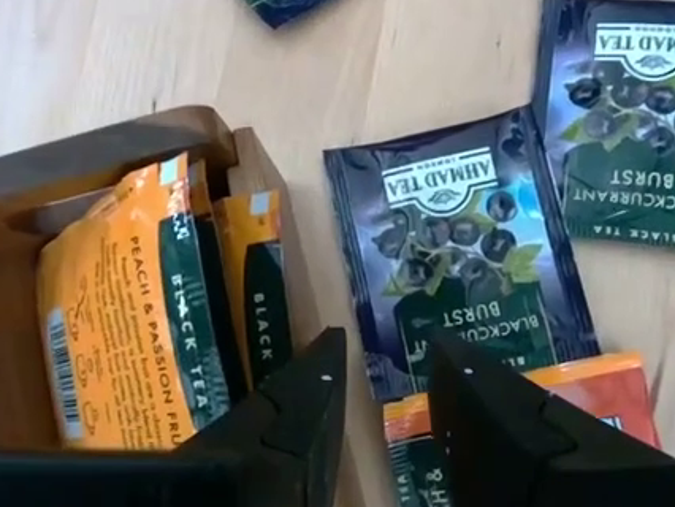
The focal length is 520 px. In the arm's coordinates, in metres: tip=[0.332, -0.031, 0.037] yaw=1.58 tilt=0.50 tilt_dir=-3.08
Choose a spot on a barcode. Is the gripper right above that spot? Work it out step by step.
Barcode: at (70, 407)
Spot straight below the gripper: (374, 353)
Offset right in the picture ≈ -0.068 m
Offset up in the picture ≈ -0.011 m
Picture right, in the arm's axes = (cos(yaw), sin(yaw)) = (cos(1.58), sin(1.58)) = (-0.009, 1.000)
Picture up, in the arm's axes = (-sin(yaw), cos(yaw)) = (-1.000, -0.009)
Move = offset right × picture right + offset up × picture up = -0.068 × (-0.009, 1.000) + (-0.011) × (-1.000, -0.009) = (0.012, -0.068) m
Goal = tip + move = (0.332, -0.031) + (0.012, -0.068) = (0.344, -0.099) m
Distance to move = √(0.012² + (-0.068)²) = 0.069 m
Lined up (within 0.02 m)? 0.069 ≥ 0.02, so no
